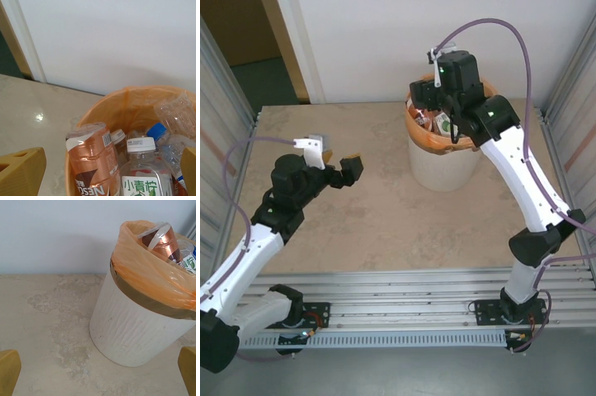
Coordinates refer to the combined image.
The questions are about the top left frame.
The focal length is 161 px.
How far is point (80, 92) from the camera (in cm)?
68.0
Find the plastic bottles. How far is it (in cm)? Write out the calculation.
Position in the image: (93, 161)
Edges: (72, 168), (116, 156)
Size in pixels = sqrt((116 - 72)^2 + (168 - 156)^2) = 46 px
Actual size: about 5.7 cm
Depth = focal length * actual size / size in pixels = 161 * 5.7 / 46 = 19.9 cm
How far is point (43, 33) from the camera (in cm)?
54.6
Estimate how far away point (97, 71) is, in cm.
61.2
